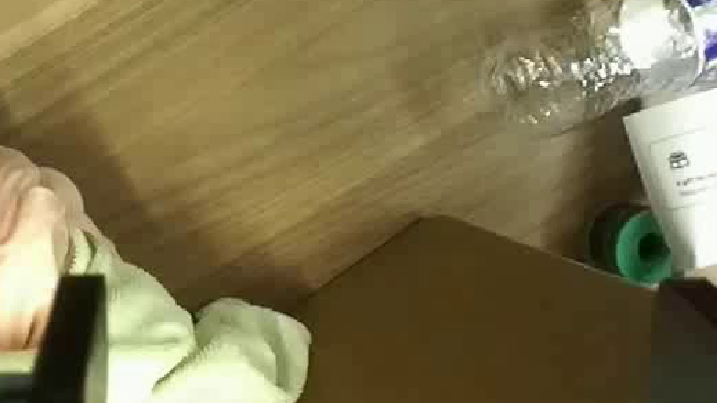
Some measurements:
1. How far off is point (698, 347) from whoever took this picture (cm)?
15.4
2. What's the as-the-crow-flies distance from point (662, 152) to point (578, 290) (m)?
0.175
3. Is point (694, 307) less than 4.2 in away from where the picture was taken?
No.
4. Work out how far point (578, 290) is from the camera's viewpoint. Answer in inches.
19.9
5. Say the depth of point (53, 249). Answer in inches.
16.1
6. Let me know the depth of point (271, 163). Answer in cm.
59.0
